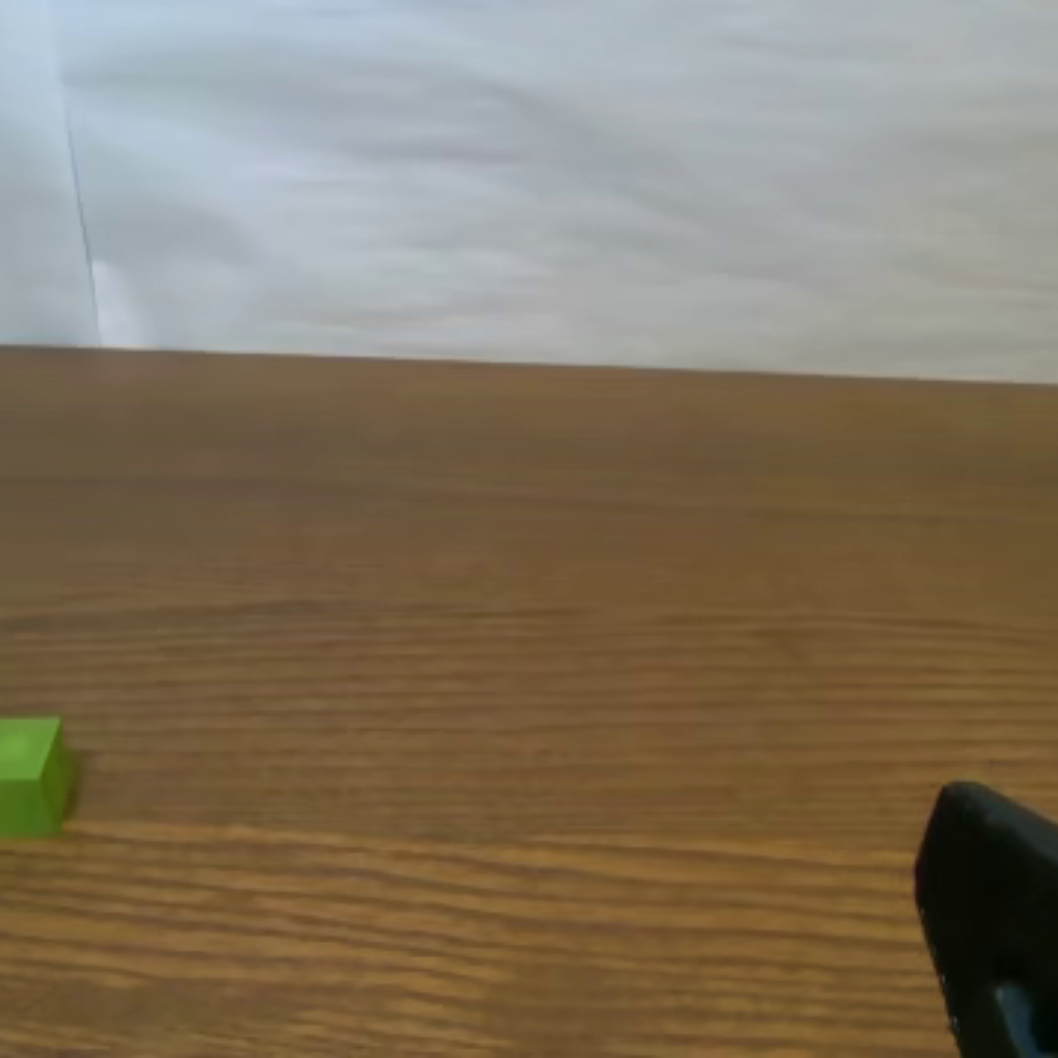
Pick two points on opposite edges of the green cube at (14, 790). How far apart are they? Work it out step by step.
True size ≈ 3.7 cm
Edges: (14, 717), (14, 836)
Apparent size = 836 − 717 = 119 px
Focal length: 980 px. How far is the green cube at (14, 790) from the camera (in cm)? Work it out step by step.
Depth = focal length × true size ÷ apparent size = 980 × 3.7 ÷ 119 = 30.5 cm
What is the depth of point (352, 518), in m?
0.471
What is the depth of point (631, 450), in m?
0.538
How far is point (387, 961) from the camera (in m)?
0.271
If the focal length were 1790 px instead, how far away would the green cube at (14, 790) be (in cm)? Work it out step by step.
Depth = focal length × true size ÷ apparent size = 1790 × 3.7 ÷ 119 = 55.7 cm
